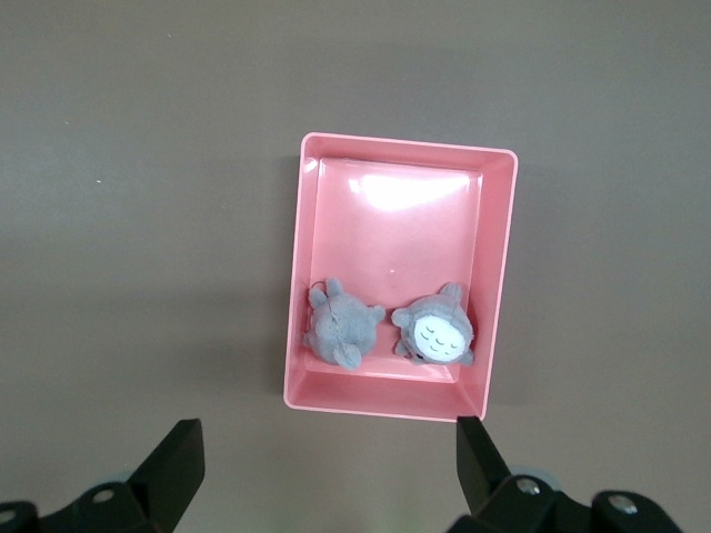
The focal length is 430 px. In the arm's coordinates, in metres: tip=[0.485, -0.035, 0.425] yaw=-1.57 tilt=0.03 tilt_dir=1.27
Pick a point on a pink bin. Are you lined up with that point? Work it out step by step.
Pink bin: pixel (401, 223)
Where the gripper would land: (357, 278)
Gap right in the picture ≈ 0.060 m
Gap up in the picture ≈ 0.074 m
Picture right, in the arm's axes = (cos(yaw), sin(yaw)) = (cos(-1.57), sin(-1.57)) = (0.001, -1.000)
Picture up, in the arm's axes = (-sin(yaw), cos(yaw)) = (1.000, 0.001)
Move = gap right * picture right + gap up * picture up = 0.060 * (0.001, -1.000) + 0.074 * (1.000, 0.001) = (0.074, -0.060) m
Goal = tip + move = (0.485, -0.035) + (0.074, -0.060) = (0.559, -0.095) m
Length of the move = sqrt(0.074^2 + (-0.060)^2) = 0.095 m
Lined up (within 0.02 m)? 0.095 >= 0.02, so no
